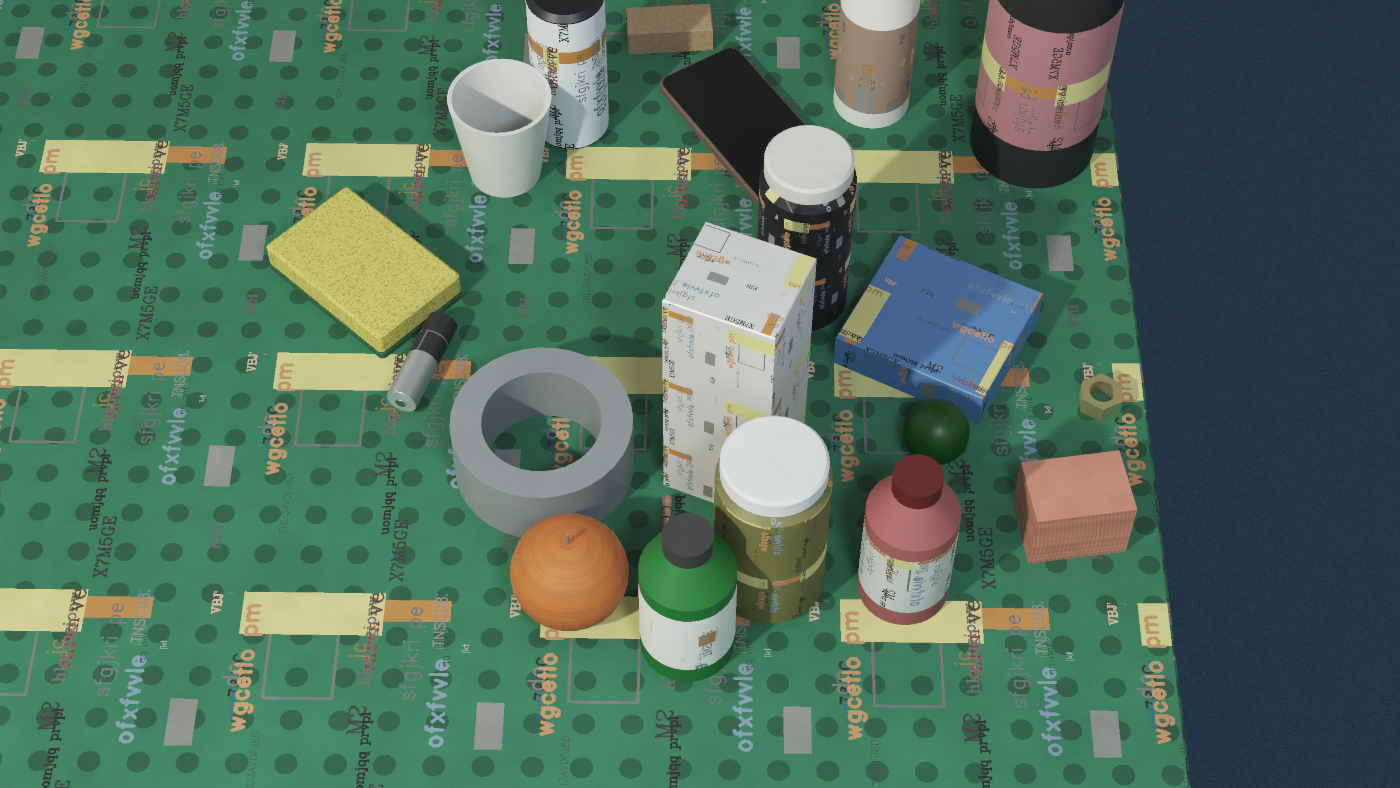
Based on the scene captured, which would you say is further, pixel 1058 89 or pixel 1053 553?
pixel 1058 89

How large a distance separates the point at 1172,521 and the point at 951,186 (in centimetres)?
86.1

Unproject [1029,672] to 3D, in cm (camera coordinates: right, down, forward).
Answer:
(20.1, 17.0, 149.5)

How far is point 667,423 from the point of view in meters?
1.513

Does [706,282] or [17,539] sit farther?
[17,539]

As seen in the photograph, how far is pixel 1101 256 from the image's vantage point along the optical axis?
168.4 cm

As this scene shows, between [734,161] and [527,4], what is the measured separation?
189 millimetres

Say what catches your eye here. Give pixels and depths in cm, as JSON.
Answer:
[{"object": "bottle", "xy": [908, 543], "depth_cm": 144.2}]

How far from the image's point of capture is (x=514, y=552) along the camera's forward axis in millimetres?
1487

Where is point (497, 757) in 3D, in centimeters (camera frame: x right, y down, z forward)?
(-12.1, 21.6, 145.9)

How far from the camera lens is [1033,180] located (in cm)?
171.3

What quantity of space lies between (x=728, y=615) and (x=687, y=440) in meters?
0.126

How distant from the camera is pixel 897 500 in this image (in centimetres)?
143.4

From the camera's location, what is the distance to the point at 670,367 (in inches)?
57.64

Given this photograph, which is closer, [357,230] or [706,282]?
[706,282]

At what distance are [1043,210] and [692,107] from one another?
0.260 metres

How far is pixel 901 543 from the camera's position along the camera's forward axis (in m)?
1.443

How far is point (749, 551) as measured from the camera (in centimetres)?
144.4
